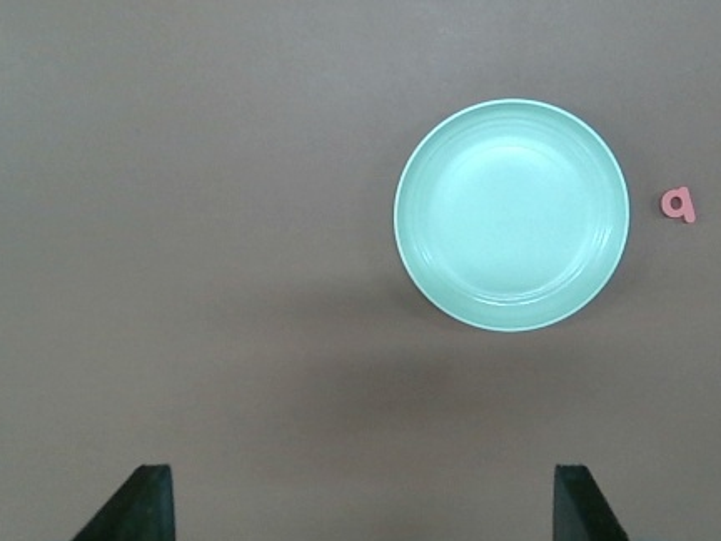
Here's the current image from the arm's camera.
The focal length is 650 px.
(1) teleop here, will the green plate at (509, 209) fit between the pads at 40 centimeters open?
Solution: yes
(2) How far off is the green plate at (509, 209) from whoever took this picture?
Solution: about 56.1 centimeters
